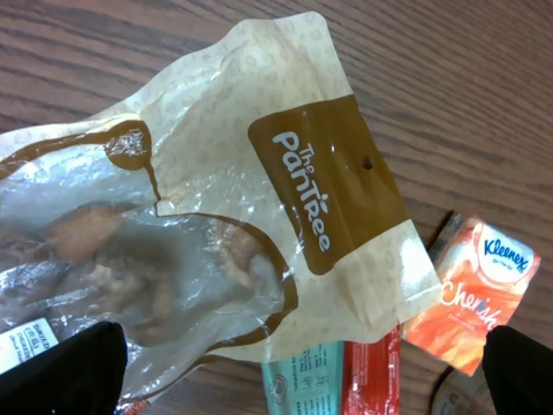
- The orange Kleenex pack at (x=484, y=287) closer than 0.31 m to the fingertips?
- yes
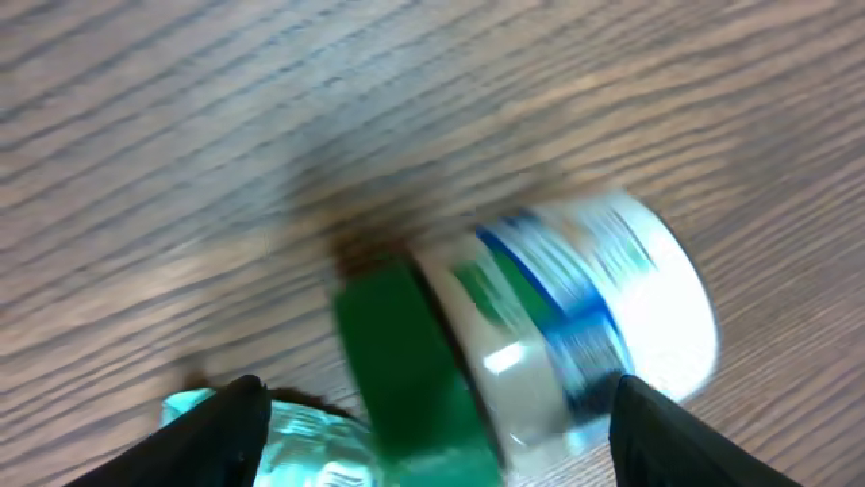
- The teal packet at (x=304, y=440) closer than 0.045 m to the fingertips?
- no
